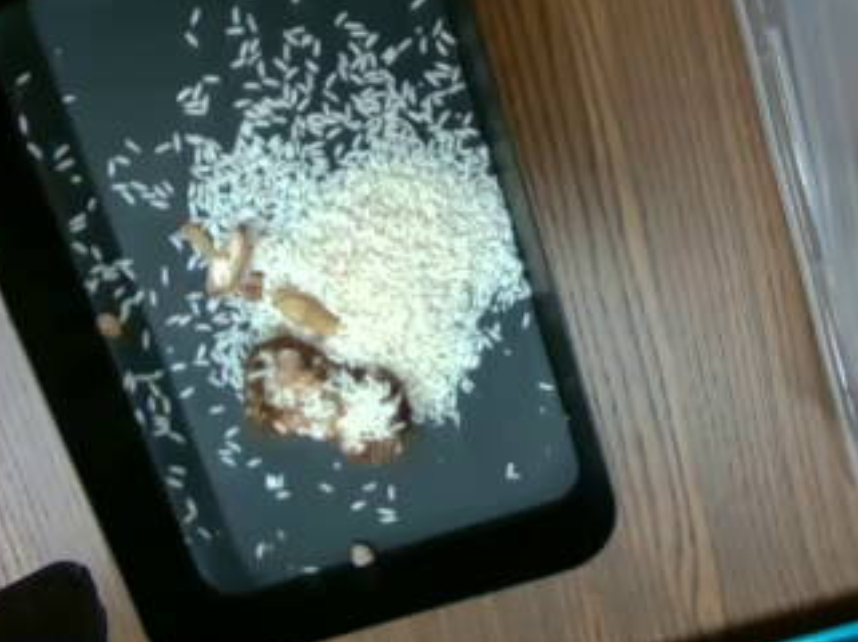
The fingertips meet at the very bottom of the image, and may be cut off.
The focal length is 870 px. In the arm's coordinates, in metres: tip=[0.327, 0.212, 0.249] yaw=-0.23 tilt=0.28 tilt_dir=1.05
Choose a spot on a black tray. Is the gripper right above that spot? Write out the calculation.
Black tray: at (4, 33)
Spot straight below the gripper: (468, 272)
Offset right in the picture ≈ -0.169 m
Offset up in the picture ≈ 0.088 m
Picture right, in the arm's axes = (cos(yaw), sin(yaw)) = (cos(-0.23), sin(-0.23)) = (0.974, -0.228)
Picture up, in the arm's axes = (-sin(yaw), cos(yaw)) = (0.228, 0.974)
Move = offset right · picture right + offset up · picture up = -0.169 · (0.974, -0.228) + 0.088 · (0.228, 0.974) = (-0.145, 0.124) m
New position = tip + move = (0.327, 0.212) + (-0.145, 0.124) = (0.182, 0.336) m
Distance to move = √((-0.145)² + 0.124²) = 0.191 m
Lined up (within 0.02 m)? 0.191 ≥ 0.02, so no
